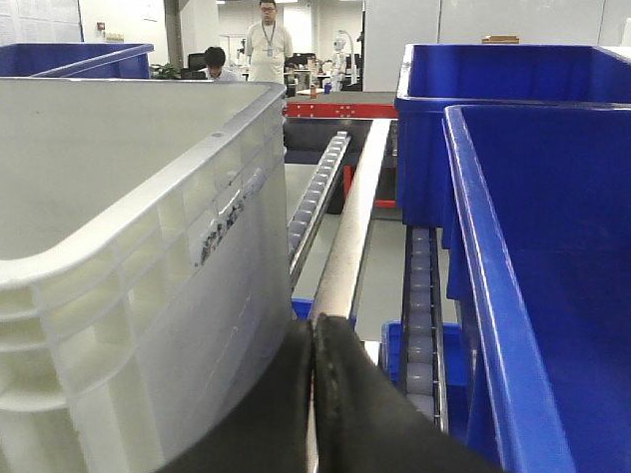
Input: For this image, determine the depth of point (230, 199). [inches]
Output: 10.6 in
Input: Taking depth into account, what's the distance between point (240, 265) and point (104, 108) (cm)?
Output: 20.9 cm
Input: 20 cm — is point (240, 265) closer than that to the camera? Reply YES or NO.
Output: NO
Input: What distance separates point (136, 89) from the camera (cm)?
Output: 39.7 cm
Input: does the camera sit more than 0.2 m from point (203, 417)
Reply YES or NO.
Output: YES
